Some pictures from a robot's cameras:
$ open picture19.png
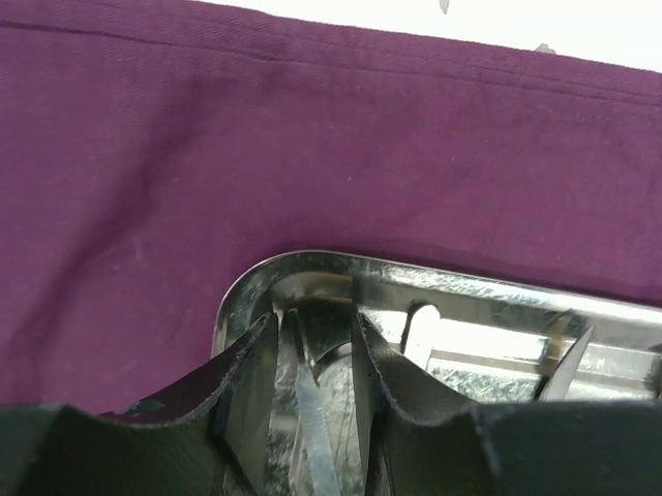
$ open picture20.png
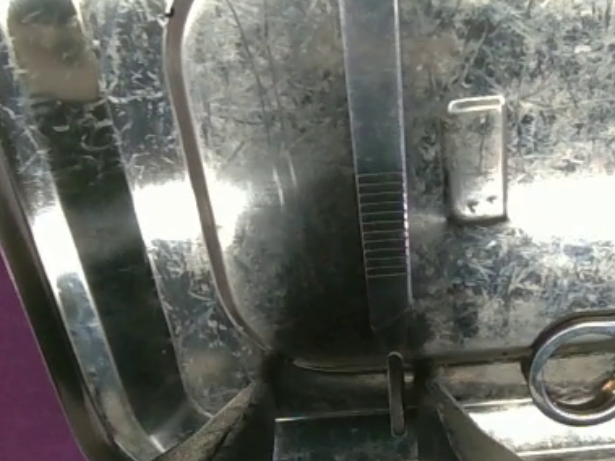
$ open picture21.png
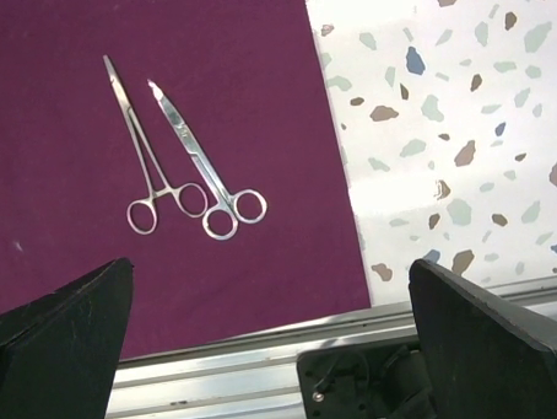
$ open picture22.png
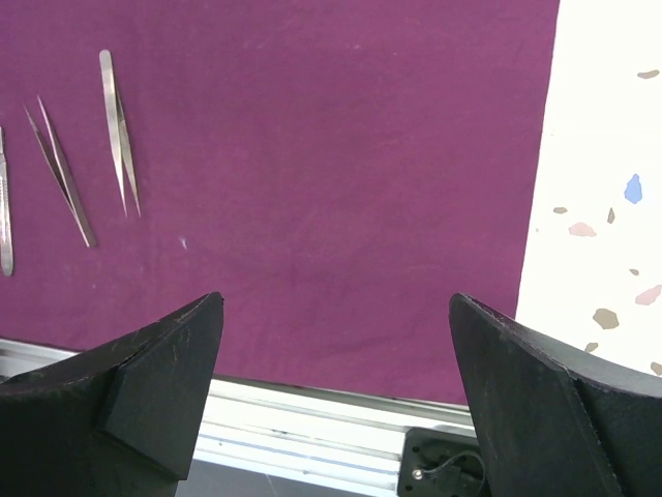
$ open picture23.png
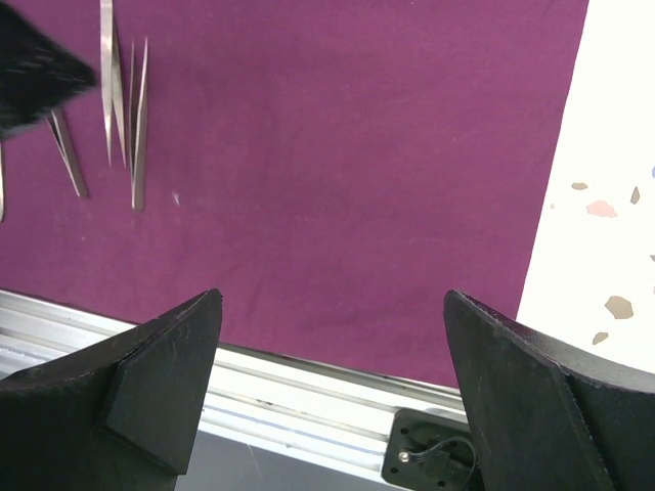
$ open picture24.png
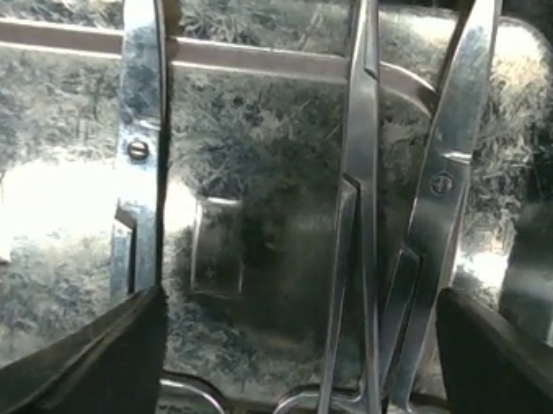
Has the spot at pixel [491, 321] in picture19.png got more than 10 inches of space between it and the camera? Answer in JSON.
{"estimate": false}
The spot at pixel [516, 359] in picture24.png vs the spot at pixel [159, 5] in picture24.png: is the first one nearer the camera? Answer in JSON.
{"estimate": true}
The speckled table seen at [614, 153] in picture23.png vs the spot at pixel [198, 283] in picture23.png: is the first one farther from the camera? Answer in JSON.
{"estimate": false}
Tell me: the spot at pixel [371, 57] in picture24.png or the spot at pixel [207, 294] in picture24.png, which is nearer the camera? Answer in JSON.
{"estimate": "spot at pixel [371, 57] in picture24.png"}
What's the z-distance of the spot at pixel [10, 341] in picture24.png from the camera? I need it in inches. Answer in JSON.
{"estimate_in": 6.8}
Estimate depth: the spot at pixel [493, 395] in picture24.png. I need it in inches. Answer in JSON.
{"estimate_in": 4.0}
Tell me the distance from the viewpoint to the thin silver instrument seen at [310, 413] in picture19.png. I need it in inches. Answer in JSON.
{"estimate_in": 6.3}
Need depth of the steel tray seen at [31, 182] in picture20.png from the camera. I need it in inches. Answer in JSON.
{"estimate_in": 5.3}
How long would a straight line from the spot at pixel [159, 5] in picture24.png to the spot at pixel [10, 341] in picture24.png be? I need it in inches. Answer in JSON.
{"estimate_in": 3.8}
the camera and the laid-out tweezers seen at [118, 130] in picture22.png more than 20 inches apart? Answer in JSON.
{"estimate": false}
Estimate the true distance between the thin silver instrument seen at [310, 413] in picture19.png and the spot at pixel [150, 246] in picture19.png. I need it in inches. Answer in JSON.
{"estimate_in": 3.5}
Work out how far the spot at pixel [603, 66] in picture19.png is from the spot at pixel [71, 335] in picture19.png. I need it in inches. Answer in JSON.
{"estimate_in": 8.3}
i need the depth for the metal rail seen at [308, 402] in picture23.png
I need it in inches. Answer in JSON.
{"estimate_in": 13.8}
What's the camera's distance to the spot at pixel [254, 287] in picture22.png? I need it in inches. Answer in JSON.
{"estimate_in": 13.7}
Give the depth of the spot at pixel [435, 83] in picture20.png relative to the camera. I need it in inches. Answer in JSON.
{"estimate_in": 4.7}
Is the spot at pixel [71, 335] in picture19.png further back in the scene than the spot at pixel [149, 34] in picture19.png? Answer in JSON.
{"estimate": true}
